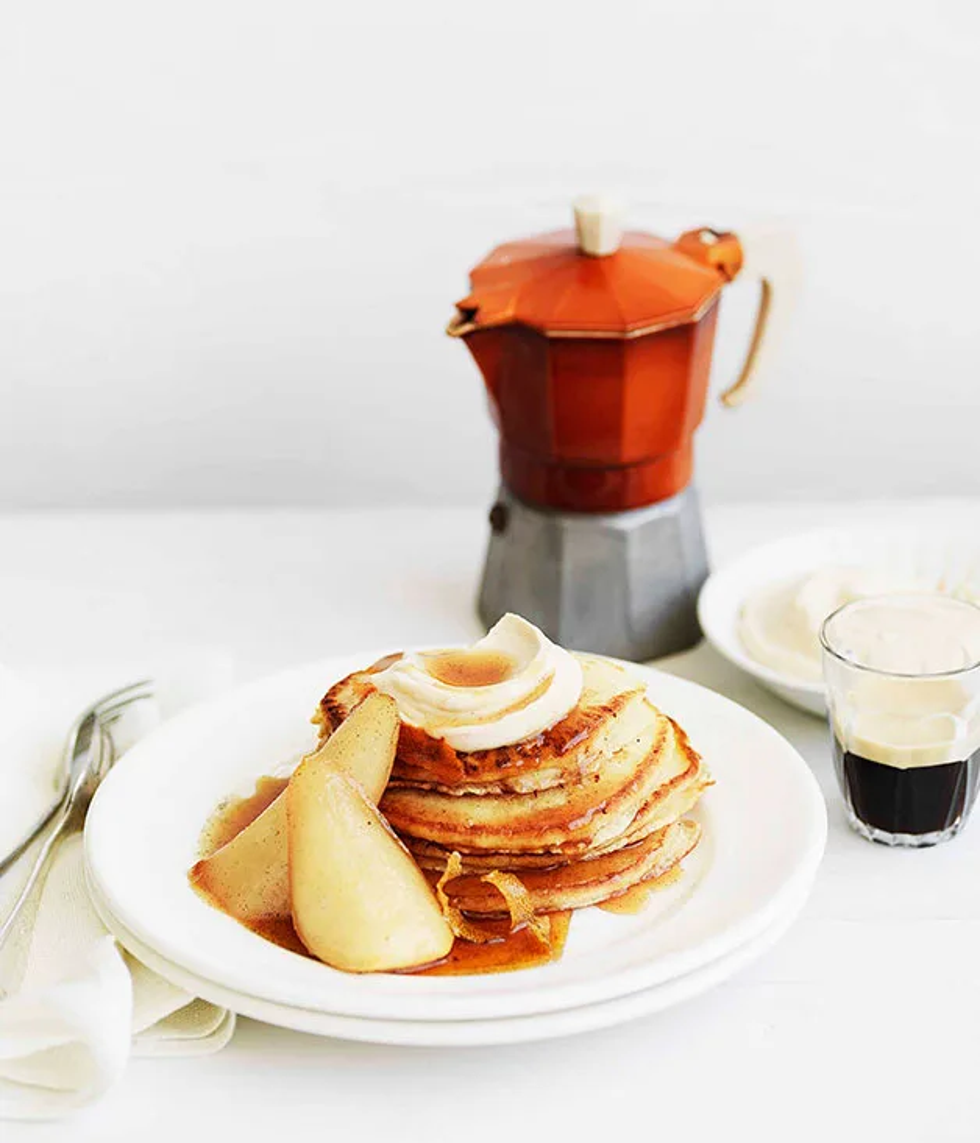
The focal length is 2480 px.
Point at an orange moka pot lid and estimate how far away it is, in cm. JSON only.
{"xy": [598, 279], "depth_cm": 106.5}
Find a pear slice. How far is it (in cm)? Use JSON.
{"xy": [264, 838], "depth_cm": 89.1}
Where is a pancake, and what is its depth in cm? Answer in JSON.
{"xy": [515, 761], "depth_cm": 88.0}
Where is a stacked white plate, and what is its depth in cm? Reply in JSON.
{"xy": [454, 1009], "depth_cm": 80.6}
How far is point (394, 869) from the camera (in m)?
0.86
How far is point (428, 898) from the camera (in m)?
0.87
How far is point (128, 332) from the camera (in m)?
1.40
